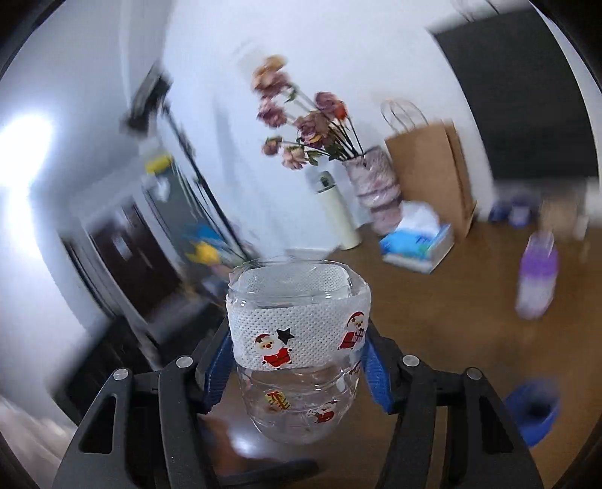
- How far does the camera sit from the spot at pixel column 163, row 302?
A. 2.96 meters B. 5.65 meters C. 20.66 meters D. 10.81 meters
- A
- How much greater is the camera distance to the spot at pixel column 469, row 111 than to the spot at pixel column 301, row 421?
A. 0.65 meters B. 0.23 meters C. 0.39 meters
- B
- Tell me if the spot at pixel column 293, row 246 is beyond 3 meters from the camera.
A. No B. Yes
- A
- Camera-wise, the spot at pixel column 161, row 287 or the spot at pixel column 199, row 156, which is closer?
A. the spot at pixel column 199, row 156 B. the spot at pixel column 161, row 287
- A
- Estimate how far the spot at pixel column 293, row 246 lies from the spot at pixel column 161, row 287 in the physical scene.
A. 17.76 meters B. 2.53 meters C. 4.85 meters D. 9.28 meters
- B
